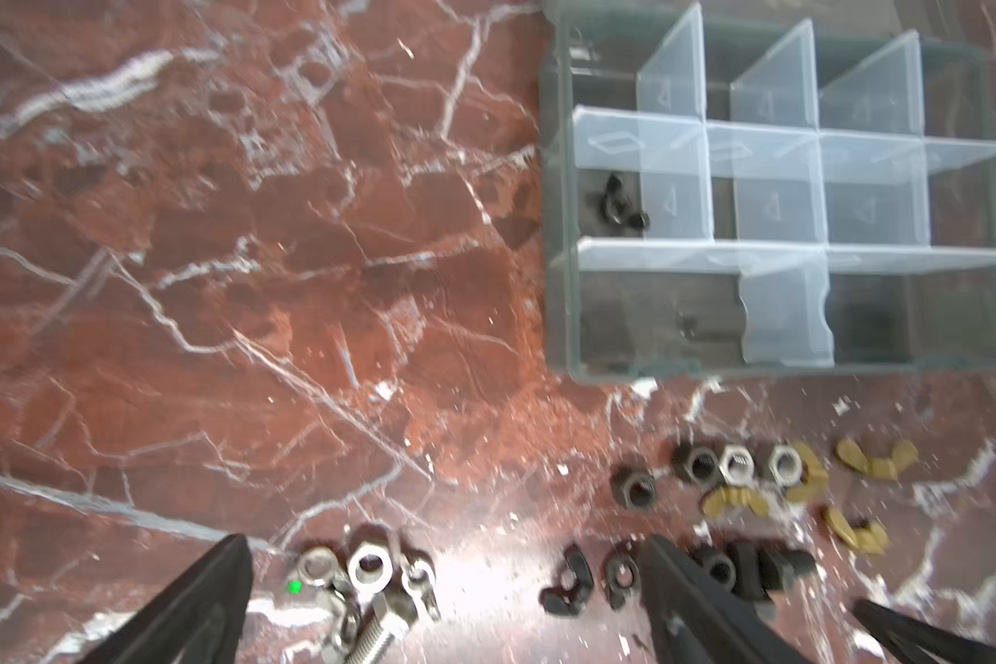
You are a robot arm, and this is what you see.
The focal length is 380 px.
If I drag the silver nut at x=396, y=611 straight away from the black nut at x=631, y=483, which way does it move in the image, left or right?
Answer:
left
Which way would a fan aimed from the black nut at x=631, y=483 at the silver nut at x=396, y=611 push the air, left or right as seen by the camera?
Answer:
left
